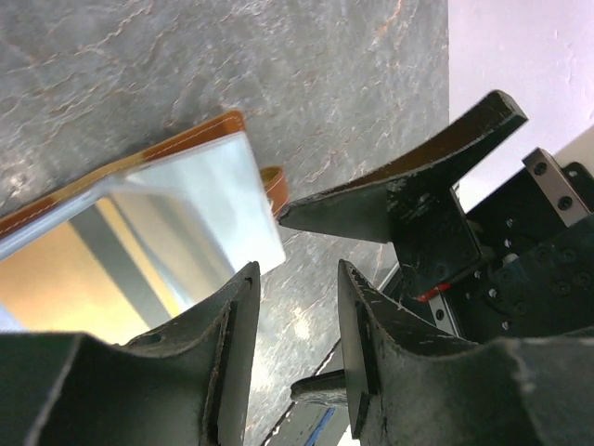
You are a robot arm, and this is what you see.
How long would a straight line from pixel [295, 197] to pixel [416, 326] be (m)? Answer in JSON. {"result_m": 0.212}
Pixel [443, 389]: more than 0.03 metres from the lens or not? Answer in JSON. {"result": true}
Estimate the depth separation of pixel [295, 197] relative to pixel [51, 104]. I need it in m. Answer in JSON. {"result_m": 0.140}
